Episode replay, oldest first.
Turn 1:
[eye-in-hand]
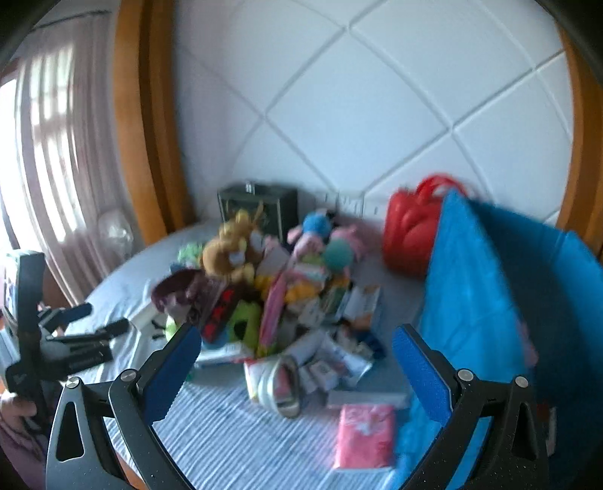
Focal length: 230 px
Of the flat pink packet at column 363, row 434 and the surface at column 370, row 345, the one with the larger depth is the surface at column 370, row 345.
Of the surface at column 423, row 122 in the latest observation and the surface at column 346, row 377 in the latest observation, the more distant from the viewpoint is the surface at column 423, row 122 in the latest observation.
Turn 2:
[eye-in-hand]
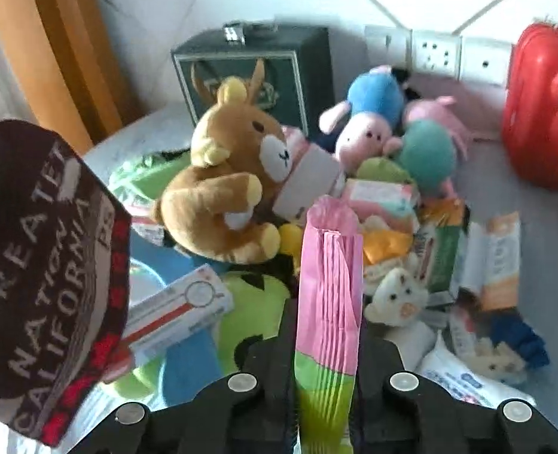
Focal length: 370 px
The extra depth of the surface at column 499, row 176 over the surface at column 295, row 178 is twelve centimetres.
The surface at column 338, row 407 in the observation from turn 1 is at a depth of thirty-two centimetres.
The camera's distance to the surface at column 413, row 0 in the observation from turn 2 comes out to fifty-two centimetres.
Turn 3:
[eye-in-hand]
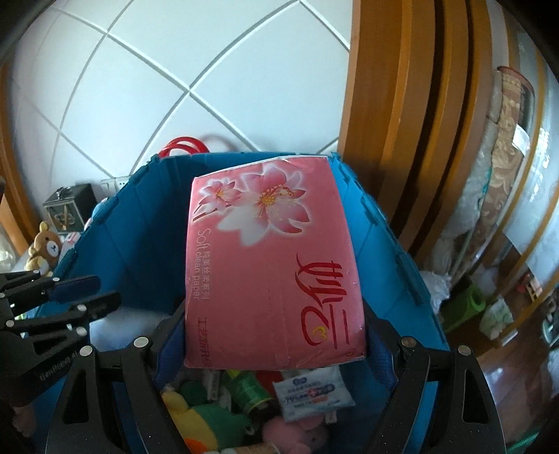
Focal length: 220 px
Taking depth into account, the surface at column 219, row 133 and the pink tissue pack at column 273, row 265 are fifty-nine centimetres apart.
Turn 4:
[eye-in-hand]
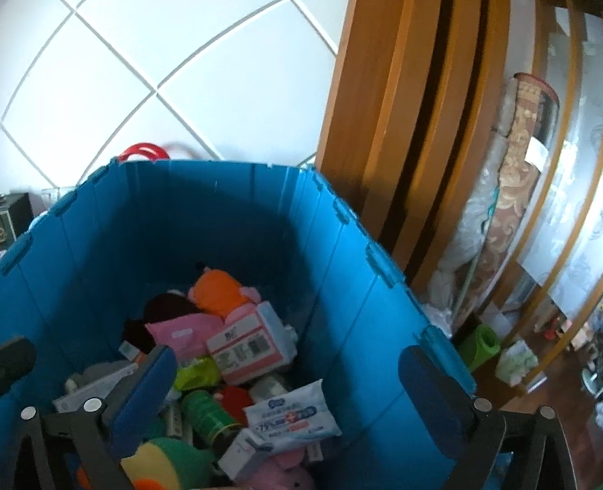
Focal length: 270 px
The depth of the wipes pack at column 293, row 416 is twenty-seven centimetres.
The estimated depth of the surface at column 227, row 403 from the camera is thirty-one centimetres.
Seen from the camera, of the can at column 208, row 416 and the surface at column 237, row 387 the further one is the surface at column 237, row 387.
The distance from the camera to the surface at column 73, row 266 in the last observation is twenty-six centimetres.
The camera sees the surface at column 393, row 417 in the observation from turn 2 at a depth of seven centimetres.
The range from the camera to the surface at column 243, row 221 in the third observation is eleven centimetres.
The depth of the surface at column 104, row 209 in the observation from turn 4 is thirty-five centimetres.
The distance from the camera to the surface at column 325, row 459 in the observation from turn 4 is twenty-seven centimetres.
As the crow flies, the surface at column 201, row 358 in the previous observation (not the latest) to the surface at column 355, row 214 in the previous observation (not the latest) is twenty-nine centimetres.
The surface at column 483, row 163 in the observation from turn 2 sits fifty-one centimetres from the camera.
